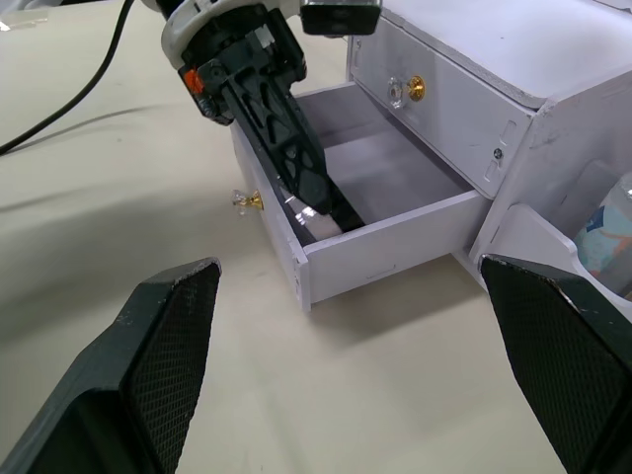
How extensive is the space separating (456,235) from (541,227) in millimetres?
54

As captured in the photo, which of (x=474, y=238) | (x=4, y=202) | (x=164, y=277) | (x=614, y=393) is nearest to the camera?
(x=614, y=393)

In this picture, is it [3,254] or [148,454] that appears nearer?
[148,454]

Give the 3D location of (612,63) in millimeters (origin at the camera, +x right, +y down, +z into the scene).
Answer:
(146, -85, 191)

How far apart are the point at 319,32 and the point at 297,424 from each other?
0.664 ft

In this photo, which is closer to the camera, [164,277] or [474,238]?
[164,277]

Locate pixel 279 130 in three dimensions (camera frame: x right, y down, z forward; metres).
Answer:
(-0.019, -0.052, 0.196)

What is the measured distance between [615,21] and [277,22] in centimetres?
19.9

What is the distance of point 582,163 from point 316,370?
7.30 inches

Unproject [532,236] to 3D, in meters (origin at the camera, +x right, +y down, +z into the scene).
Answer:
(0.111, 0.001, 0.200)

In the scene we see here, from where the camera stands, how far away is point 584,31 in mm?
218

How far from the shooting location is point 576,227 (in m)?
0.23

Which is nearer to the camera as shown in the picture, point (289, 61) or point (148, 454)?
point (148, 454)

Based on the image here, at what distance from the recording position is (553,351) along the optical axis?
0.239 feet

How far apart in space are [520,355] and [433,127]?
0.17 meters

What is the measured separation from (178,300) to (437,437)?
0.554 feet

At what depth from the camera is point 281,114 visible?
19.3cm

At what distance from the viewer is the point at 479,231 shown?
24.6 centimetres

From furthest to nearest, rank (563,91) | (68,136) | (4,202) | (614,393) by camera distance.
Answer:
1. (68,136)
2. (4,202)
3. (563,91)
4. (614,393)

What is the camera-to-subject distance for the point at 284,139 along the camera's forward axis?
7.76 inches

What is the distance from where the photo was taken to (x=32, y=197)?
0.990 feet

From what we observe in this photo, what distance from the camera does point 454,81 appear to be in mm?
204

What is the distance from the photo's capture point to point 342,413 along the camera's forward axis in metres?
0.20
